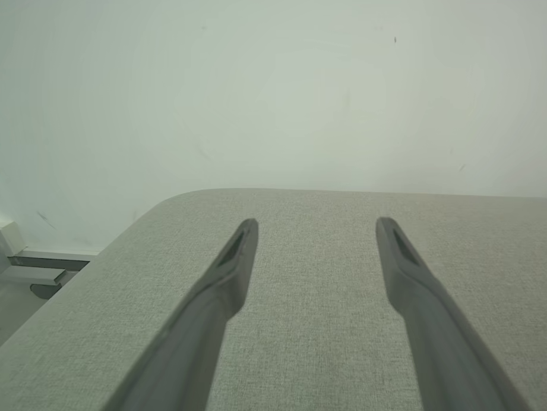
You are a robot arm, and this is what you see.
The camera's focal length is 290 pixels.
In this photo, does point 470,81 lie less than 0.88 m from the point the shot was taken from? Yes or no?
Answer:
Yes.
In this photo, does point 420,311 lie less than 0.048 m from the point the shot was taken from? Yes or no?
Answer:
No.
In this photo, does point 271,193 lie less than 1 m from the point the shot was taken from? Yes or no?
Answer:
Yes.
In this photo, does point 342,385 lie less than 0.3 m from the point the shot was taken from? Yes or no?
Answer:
Yes.
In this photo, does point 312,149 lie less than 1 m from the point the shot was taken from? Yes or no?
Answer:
Yes.
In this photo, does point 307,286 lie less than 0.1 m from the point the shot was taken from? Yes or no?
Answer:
No.
